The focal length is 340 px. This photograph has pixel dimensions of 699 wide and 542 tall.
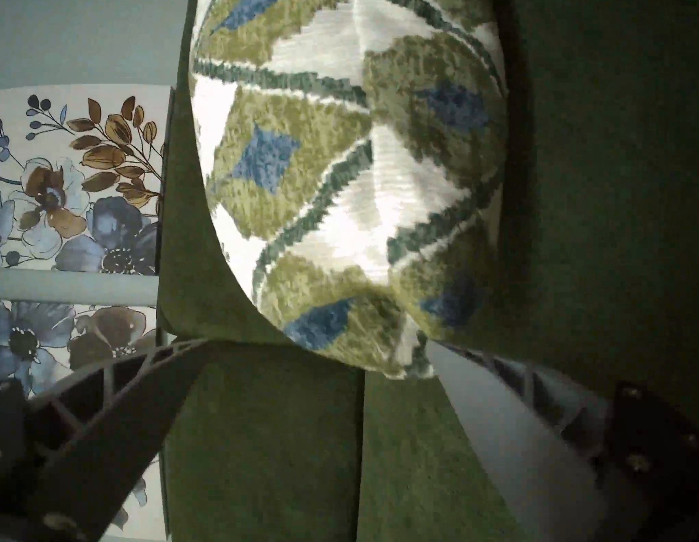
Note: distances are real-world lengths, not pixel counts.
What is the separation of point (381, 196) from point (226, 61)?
0.111m

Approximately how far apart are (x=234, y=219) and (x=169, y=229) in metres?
0.588

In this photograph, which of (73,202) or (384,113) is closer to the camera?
(384,113)

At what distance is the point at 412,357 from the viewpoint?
0.461ft

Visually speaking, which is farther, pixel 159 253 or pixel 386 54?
pixel 159 253

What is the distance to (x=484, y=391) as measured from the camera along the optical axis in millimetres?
86

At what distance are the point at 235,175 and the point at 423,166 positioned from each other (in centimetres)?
9.0

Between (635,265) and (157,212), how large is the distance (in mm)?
1084

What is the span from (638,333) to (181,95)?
82.4 cm

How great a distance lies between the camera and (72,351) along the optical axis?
87.3 centimetres

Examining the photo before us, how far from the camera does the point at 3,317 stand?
80.8cm

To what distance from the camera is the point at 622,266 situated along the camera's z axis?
0.144 metres

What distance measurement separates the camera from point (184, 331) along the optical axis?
660mm

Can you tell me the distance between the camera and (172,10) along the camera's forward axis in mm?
956

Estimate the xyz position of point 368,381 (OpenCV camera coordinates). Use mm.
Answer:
(36, 191, 578)

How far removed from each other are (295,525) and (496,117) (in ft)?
2.398

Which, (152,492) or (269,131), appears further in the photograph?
(152,492)

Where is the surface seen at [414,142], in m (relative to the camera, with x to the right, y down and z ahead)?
(0.025, -0.047, 0.122)

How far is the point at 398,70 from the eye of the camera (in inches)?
4.90

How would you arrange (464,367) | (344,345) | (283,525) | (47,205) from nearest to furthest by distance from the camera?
(464,367)
(344,345)
(283,525)
(47,205)

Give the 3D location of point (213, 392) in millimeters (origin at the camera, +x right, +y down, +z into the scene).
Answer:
(-263, 242, 629)

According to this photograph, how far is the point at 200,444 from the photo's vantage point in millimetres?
626

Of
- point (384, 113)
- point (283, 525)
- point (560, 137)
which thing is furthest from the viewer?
point (283, 525)
